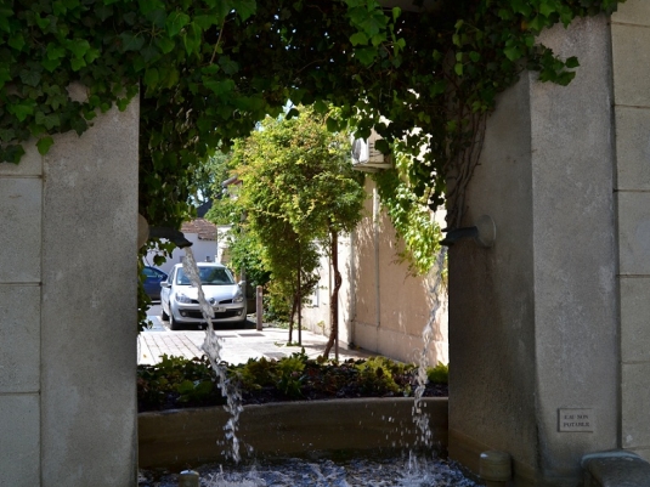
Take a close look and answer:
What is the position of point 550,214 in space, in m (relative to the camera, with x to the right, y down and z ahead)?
(1.10, -0.14, 3.99)

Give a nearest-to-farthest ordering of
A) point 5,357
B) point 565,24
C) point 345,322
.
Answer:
point 5,357
point 565,24
point 345,322

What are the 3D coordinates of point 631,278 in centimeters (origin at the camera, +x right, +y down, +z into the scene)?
(150, 17, 406)

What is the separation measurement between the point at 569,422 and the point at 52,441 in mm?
2403

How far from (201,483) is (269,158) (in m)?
8.50

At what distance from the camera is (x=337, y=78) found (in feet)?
16.4

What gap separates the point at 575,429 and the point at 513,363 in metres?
0.42

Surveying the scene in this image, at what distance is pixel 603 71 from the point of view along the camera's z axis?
13.3ft

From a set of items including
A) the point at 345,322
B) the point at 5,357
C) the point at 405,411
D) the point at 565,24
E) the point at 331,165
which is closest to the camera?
the point at 5,357

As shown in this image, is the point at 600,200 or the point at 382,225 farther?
the point at 382,225

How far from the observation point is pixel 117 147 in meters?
3.32

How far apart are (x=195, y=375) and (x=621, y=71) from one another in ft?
10.9

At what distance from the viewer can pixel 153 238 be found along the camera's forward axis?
4.67m

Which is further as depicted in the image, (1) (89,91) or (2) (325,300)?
(2) (325,300)

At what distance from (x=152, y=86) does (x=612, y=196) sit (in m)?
2.30

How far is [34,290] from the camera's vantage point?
126 inches

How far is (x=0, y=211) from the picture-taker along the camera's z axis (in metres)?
3.16

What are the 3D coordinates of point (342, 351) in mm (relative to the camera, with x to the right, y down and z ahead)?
(293, 1893, 14248)

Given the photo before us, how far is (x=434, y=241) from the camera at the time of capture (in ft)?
32.4

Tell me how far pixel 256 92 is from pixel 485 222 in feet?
5.05

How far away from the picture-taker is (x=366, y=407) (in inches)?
206

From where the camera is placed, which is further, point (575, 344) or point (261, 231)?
point (261, 231)

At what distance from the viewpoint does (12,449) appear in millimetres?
3140
